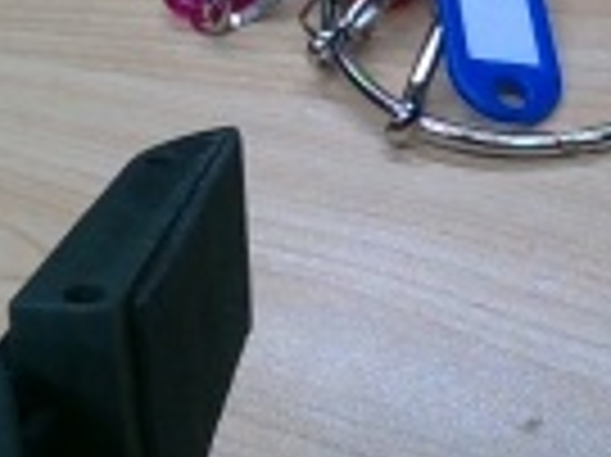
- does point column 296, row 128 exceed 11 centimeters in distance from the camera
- yes
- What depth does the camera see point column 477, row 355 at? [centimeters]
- It's 14.6 centimeters away.
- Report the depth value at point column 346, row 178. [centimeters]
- 17.6 centimeters from the camera.
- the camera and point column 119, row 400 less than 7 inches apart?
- yes
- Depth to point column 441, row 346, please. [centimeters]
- Close to 14.8 centimeters.
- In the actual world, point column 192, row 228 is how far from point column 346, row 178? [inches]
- About 3.7 inches, straight-line.
